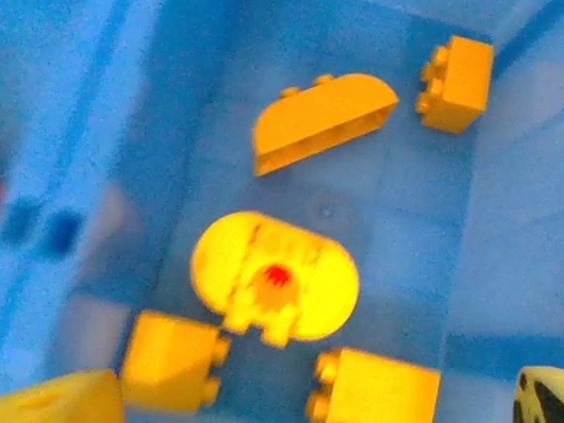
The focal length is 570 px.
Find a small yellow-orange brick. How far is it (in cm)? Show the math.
Pixel: (458, 78)
Endpoints: (446, 131), (465, 38)
Size in pixels = √((465 − 446)² + (131 − 38)²) = 95 px
Actual size ≈ 4.3 cm
Distance from the camera = focal length × actual size / size in pixels = 570 × 4.3 / 95 = 25.8 cm
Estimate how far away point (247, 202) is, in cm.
25.2
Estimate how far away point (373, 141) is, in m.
0.266
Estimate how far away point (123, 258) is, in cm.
17.5
